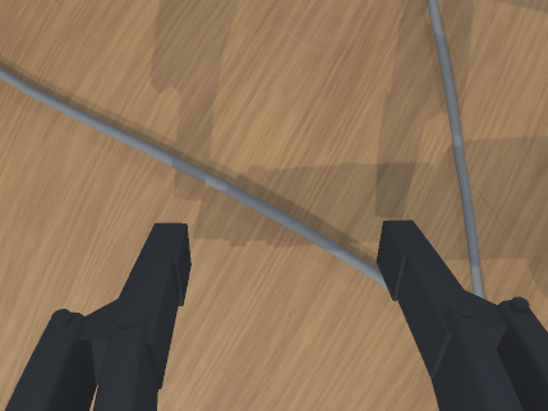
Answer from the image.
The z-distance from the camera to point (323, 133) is 13.9 cm.
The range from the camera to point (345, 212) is 14.0 cm.
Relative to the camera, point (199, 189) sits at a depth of 14.0 cm.
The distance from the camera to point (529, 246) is 13.9 cm.
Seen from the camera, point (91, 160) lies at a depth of 14.1 cm.
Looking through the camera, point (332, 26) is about 13.9 cm away.
